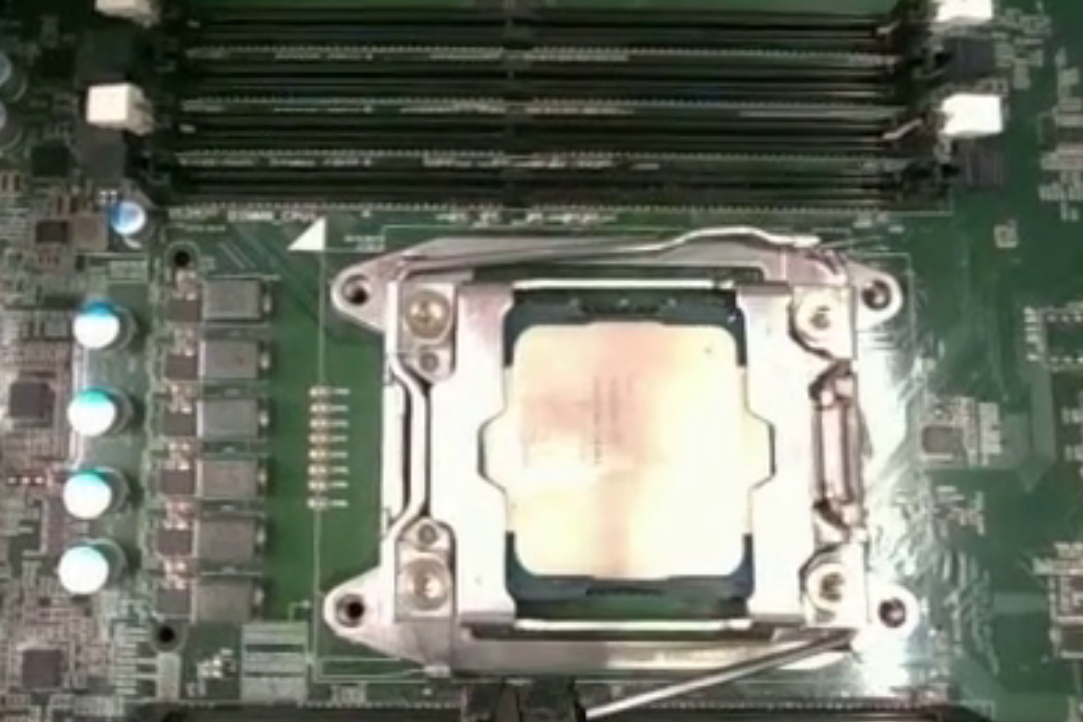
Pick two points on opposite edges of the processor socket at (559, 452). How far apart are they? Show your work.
True span ≈ 8.3 cm
Endpoints: (384, 452), (862, 452)
Span in pixels = 862 - 384 = 478 px
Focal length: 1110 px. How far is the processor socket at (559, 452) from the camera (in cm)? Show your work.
Distance from the camera = focal length * true span / span in pixels = 1110 * 8.3 / 478 = 19.3 cm
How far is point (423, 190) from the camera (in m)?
0.200
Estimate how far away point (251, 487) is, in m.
0.188
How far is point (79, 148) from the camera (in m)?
0.204
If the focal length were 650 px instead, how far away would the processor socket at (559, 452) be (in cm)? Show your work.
Distance from the camera = focal length * true span / span in pixels = 650 * 8.3 / 478 = 11.3 cm
